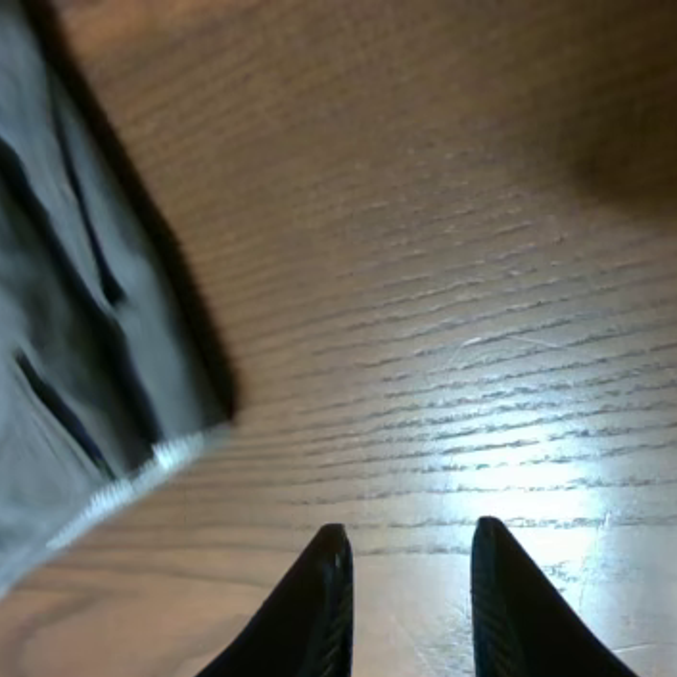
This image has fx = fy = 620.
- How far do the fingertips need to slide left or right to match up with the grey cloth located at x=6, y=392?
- left by 14.6 cm
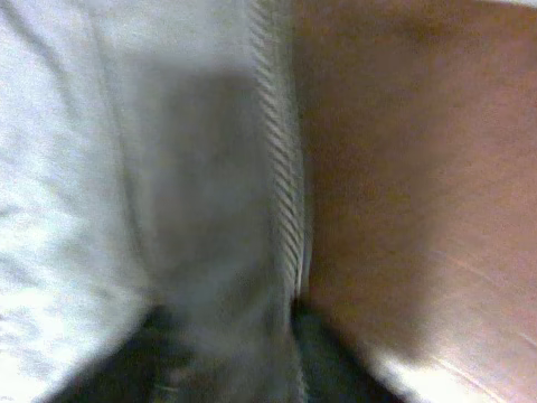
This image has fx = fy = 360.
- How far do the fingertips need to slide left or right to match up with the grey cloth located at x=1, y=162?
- left by 8.0 cm
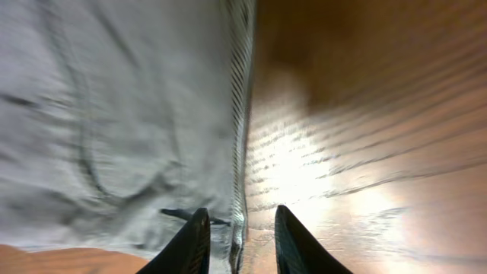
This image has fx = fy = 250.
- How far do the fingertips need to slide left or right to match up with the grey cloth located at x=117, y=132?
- left by 8.7 cm
